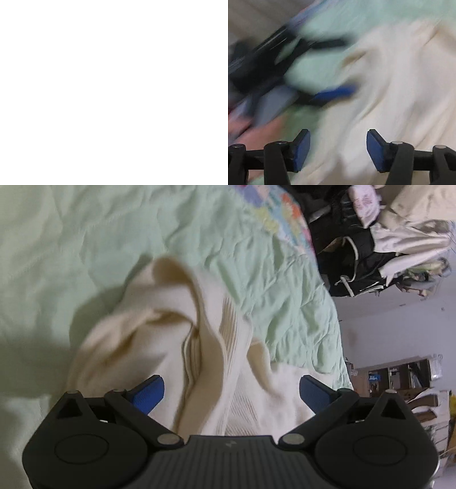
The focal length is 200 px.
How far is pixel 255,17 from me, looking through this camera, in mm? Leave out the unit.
1243
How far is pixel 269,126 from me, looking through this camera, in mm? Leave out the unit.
247
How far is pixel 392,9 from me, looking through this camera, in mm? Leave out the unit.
409
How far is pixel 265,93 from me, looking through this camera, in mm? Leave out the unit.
247
